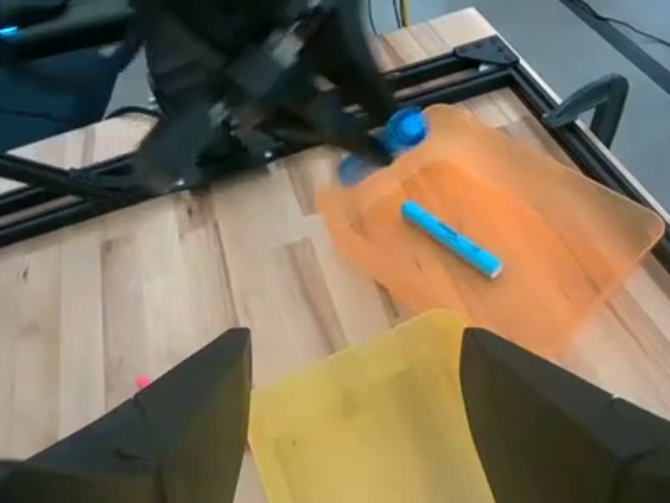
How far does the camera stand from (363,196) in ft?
1.95

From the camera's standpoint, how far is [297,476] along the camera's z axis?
1.424 ft

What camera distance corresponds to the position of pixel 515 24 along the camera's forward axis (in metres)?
2.20

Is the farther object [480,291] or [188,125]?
[480,291]

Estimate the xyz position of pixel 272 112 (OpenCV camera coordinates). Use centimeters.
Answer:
(-3.0, -6.5, 25.6)

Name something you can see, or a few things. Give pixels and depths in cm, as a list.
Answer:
- tray [517,205]: 57.0 cm

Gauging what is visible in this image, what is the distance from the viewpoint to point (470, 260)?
523 mm

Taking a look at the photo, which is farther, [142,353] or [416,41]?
[416,41]

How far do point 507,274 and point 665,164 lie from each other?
4.668ft

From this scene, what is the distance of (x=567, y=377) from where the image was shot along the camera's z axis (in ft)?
0.28

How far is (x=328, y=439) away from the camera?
1.475ft

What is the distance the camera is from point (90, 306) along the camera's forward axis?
56.4 cm

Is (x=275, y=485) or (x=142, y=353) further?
(x=142, y=353)

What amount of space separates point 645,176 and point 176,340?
156.9cm

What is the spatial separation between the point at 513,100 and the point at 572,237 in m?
0.21

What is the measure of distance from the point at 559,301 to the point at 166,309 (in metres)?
0.38

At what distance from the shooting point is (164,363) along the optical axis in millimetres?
512

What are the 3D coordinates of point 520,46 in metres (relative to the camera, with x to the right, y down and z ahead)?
(0.702, -0.778, 2.108)
